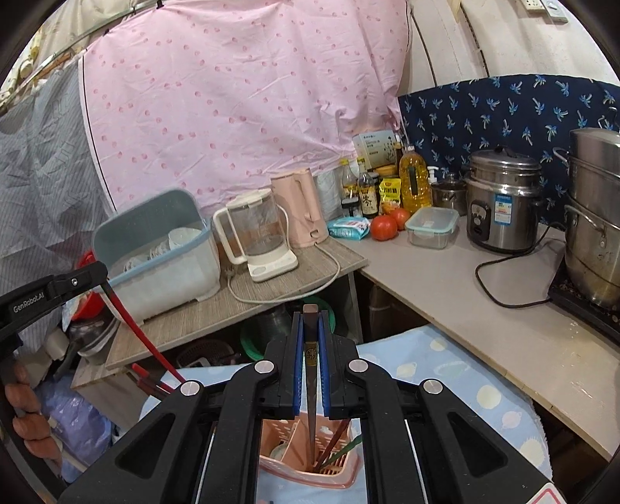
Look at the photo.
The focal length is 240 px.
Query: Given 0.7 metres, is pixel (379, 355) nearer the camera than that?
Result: yep
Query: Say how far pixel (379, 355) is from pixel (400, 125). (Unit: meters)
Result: 1.048
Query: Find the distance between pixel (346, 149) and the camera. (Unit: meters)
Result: 0.955
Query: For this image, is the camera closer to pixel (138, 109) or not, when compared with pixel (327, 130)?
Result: yep
